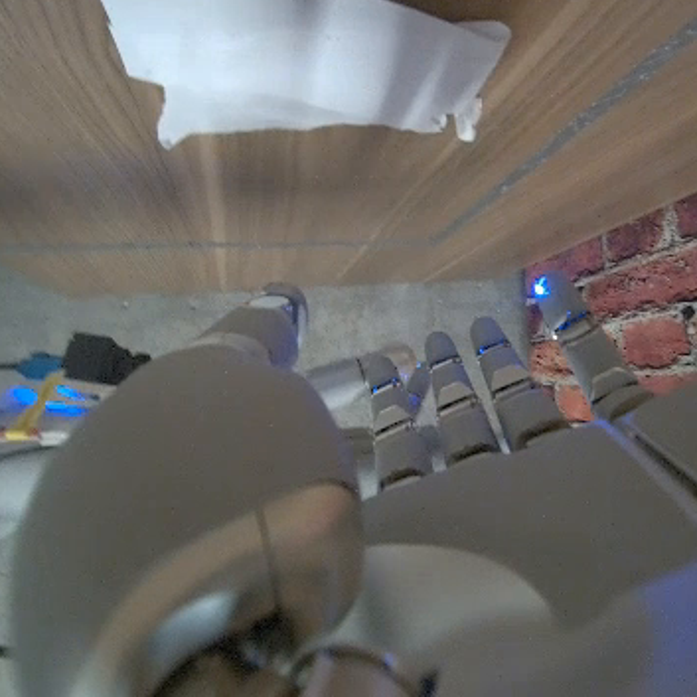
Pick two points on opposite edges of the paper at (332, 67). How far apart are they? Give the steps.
Physical span ≈ 19.4 cm
Edges: (125, 67), (494, 67)
Span in pixels = 494 - 125 = 369 px
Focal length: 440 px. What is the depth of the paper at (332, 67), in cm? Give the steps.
Distance = focal length · physical span / span in pixels = 440 · 19.4 / 369 = 23.1 cm
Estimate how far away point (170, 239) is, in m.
0.456
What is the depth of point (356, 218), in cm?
45.4
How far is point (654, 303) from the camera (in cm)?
56.0
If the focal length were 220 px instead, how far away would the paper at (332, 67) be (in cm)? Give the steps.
Distance = focal length · physical span / span in pixels = 220 · 19.4 / 369 = 11.6 cm
